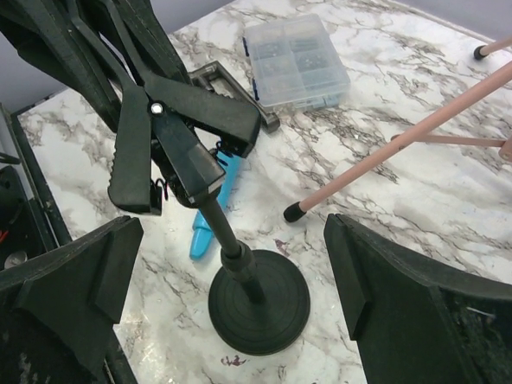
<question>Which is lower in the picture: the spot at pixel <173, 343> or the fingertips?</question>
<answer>the spot at pixel <173, 343></answer>
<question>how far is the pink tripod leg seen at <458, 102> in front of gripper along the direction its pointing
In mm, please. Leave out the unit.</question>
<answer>158</answer>
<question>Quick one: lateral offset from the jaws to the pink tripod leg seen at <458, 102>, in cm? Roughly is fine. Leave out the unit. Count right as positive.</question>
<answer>19</answer>
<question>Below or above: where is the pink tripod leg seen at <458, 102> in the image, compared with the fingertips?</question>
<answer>above</answer>
